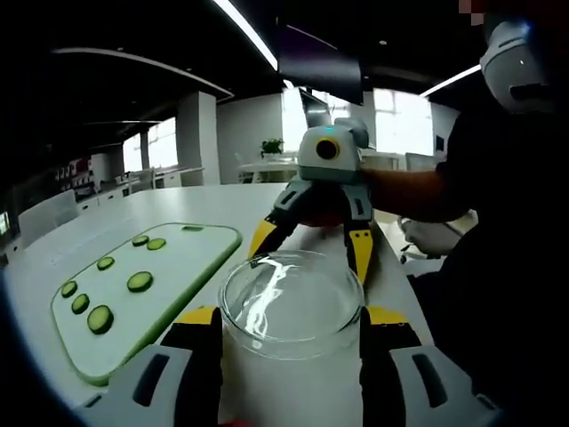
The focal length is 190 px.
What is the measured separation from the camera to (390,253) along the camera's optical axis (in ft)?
0.668

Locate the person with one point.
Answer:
(499, 232)

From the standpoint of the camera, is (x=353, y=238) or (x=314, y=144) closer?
(x=353, y=238)

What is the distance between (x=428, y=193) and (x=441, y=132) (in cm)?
541.9

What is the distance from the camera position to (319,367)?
3.34 inches

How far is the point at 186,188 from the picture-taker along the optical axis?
0.775 m

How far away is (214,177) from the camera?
432.7 cm

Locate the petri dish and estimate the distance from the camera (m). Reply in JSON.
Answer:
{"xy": [291, 303], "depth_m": 0.134}

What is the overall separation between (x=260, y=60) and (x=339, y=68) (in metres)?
3.128

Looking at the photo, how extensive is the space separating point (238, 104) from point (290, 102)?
1.448m

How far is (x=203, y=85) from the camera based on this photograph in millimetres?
3196

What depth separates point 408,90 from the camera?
3253mm

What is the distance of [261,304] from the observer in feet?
0.426

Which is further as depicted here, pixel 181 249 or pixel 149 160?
pixel 149 160

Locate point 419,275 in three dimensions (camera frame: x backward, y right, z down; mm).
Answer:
(-295, 253, 115)

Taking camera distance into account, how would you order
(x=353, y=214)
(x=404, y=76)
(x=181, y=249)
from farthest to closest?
1. (x=404, y=76)
2. (x=181, y=249)
3. (x=353, y=214)

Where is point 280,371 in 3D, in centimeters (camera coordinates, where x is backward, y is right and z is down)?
(-8.4, -0.6, 9.1)

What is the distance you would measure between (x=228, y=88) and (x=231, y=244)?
5080mm

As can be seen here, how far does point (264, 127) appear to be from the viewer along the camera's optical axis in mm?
4464
